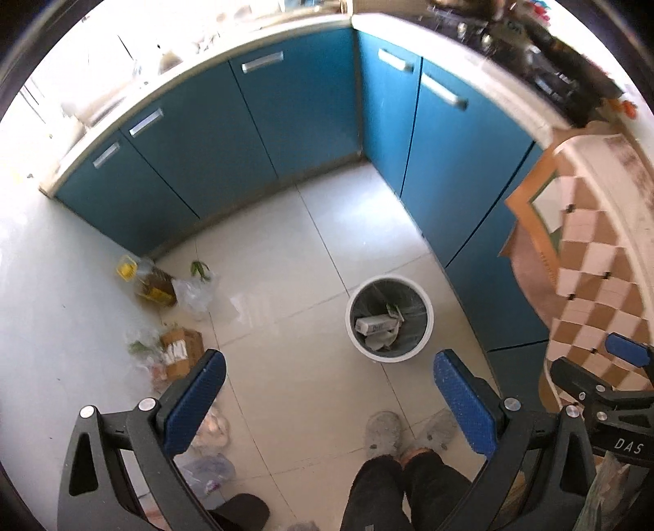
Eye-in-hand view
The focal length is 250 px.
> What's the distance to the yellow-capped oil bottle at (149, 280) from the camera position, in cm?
87.3 centimeters
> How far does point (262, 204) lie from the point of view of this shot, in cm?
114.1 centimeters
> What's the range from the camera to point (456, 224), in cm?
62.3 centimeters
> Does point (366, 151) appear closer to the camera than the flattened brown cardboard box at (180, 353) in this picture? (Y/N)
N
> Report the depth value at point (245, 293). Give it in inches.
39.4 inches
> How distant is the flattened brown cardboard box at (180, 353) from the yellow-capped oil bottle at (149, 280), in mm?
352 millimeters
